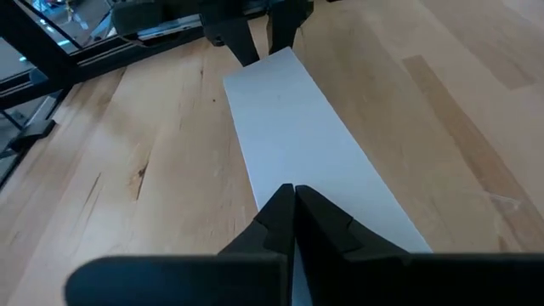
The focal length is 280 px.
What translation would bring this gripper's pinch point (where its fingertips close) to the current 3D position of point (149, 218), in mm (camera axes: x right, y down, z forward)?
(-74, 15, 33)

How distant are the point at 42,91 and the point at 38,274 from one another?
22.2 cm

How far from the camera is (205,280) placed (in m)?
0.04

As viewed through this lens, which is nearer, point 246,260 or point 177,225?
point 246,260

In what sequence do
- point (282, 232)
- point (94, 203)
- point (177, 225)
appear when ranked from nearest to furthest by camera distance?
point (282, 232)
point (177, 225)
point (94, 203)

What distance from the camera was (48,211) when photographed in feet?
0.56

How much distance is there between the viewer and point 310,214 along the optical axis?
0.08m

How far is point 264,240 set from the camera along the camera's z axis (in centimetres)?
6.2

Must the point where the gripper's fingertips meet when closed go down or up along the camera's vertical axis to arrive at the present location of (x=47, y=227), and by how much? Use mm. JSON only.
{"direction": "down", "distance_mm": 25}

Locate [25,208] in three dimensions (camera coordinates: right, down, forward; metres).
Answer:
(-0.160, 0.036, 0.178)

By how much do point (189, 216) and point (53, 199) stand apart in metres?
0.11

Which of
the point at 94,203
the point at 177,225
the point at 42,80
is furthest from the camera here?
the point at 42,80

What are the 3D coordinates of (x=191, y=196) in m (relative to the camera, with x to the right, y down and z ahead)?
(-0.041, 0.022, 0.142)

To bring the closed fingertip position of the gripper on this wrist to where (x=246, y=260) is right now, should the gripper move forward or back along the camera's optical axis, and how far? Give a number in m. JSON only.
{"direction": "back", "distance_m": 0.075}

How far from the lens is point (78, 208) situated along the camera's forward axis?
163 millimetres

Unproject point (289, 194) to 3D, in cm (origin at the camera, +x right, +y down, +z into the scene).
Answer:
(0.6, 1.4, 9.3)

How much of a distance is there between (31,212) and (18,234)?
0.01 metres

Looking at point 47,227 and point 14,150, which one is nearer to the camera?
point 47,227

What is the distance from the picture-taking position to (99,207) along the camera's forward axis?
0.518 ft

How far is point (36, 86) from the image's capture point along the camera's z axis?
0.942ft

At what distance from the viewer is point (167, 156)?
165mm

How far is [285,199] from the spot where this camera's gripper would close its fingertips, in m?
0.02

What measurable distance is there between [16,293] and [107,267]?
0.545 feet

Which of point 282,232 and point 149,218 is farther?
point 149,218

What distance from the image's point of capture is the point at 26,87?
0.944 ft

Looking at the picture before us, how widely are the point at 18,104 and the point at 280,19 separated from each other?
0.943ft

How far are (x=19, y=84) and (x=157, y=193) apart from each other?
27.8 cm
